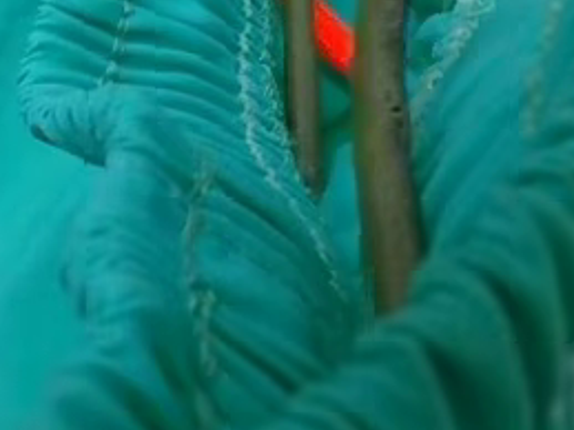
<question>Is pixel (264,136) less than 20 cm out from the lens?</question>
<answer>yes</answer>
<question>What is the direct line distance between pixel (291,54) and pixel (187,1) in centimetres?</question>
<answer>Roughly 1.4 cm in a straight line.</answer>
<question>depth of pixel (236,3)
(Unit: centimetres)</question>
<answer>Maybe 9.5 cm.</answer>
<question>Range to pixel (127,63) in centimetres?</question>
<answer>Close to 9.1 cm.</answer>
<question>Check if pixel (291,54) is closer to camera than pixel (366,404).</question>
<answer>no</answer>
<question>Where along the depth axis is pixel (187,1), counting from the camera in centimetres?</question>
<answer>Somewhere near 9.3 cm.</answer>
